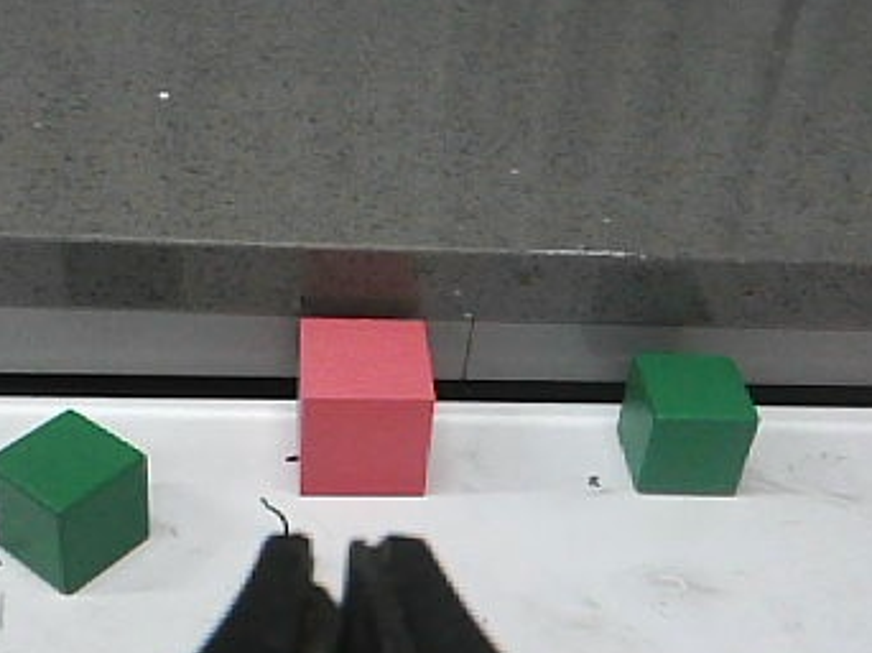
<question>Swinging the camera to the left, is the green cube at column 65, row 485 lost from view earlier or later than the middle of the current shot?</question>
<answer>Later.</answer>
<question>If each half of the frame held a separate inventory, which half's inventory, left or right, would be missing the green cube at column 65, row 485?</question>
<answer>Right.</answer>
